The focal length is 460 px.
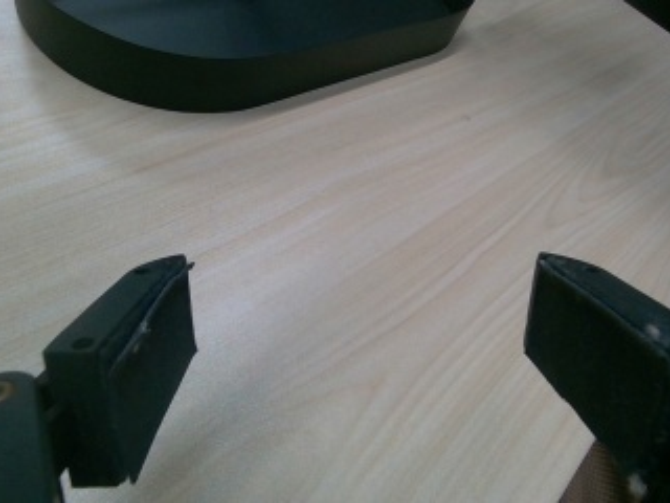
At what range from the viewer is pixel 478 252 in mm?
216

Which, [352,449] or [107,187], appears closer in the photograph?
[352,449]

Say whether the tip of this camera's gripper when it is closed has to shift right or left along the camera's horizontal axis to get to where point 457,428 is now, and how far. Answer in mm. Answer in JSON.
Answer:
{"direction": "right", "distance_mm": 39}

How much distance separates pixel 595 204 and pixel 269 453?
0.773ft

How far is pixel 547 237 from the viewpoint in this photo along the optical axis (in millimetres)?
238

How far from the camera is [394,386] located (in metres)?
0.16

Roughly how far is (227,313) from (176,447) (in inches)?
1.81

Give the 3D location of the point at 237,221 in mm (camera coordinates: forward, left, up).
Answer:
(181, 39, 12)

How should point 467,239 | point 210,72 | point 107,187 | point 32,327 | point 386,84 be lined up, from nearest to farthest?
point 32,327
point 107,187
point 210,72
point 467,239
point 386,84

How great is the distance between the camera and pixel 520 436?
170mm

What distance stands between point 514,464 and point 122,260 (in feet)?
0.51

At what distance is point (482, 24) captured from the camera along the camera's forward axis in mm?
359

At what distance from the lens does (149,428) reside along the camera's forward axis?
75 millimetres

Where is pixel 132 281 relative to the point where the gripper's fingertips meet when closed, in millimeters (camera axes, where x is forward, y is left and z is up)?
(-32, 42, 2)

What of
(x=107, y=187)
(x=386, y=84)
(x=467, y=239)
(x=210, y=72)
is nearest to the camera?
(x=107, y=187)

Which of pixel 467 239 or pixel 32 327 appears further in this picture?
pixel 467 239

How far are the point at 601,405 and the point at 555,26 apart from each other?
42.5cm

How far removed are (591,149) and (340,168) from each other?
0.19 metres

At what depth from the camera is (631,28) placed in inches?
18.60

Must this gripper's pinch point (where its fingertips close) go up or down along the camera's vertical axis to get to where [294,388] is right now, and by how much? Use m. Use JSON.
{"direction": "down", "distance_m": 0.038}

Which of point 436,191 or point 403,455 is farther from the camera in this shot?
point 436,191

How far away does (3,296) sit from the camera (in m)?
0.14

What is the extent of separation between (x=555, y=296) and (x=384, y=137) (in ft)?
0.54

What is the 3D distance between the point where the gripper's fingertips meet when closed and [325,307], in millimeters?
61

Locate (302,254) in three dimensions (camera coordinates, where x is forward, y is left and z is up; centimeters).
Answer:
(18.2, 1.3, -0.1)

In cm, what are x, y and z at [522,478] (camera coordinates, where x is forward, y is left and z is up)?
(16.1, -6.5, -8.0)

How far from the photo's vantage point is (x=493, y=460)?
0.16 m
